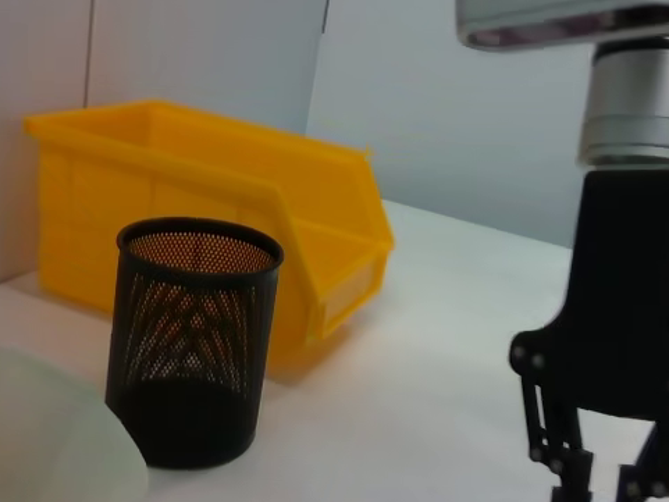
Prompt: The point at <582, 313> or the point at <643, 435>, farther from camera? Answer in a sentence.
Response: The point at <643, 435> is further away.

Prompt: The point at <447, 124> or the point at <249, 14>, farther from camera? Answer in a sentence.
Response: The point at <447, 124> is further away.

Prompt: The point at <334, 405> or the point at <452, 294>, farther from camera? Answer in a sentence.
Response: The point at <452, 294> is further away.

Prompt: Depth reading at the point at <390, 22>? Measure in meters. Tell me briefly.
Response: Estimated at 0.948 meters.

